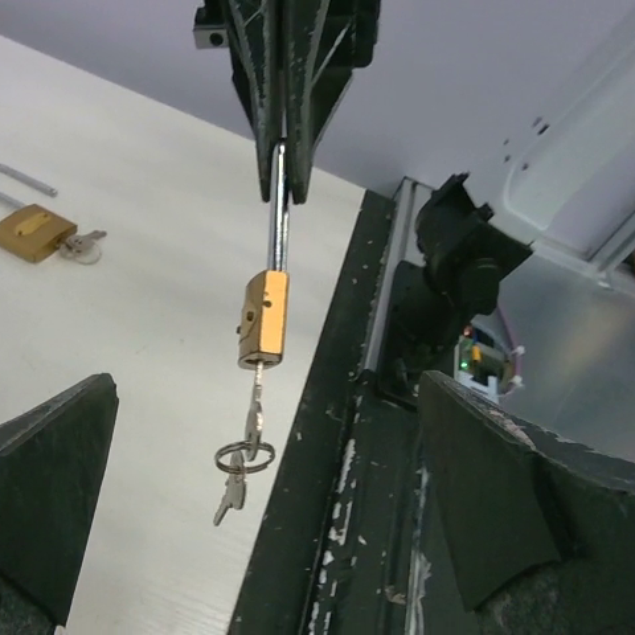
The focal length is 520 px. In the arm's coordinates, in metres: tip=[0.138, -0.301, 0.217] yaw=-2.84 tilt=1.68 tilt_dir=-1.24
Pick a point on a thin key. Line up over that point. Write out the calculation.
Thin key: pixel (234, 486)
Going straight down, the gripper lands at: (175, 607)
Offset right in the picture ≈ 0.001 m
Offset up in the picture ≈ -0.009 m, ignoring height (the point only appears above the landing spot because of the viewpoint)
Picture right, in the arm's axes = (cos(yaw), sin(yaw)) = (cos(-2.84), sin(-2.84)) = (-0.955, -0.297)
Picture up, in the arm's axes = (-sin(yaw), cos(yaw)) = (0.297, -0.955)
Move = offset right · picture right + offset up · picture up = 0.001 · (-0.955, -0.297) + (-0.009) · (0.297, -0.955) = (-0.004, 0.008) m
Target = tip + move = (0.138, -0.301) + (-0.004, 0.008) = (0.134, -0.293) m
Distance to move = √((-0.004)² + 0.008²) = 0.009 m
Lined up before the move (within 0.02 m)? 0.009 < 0.02, so yes
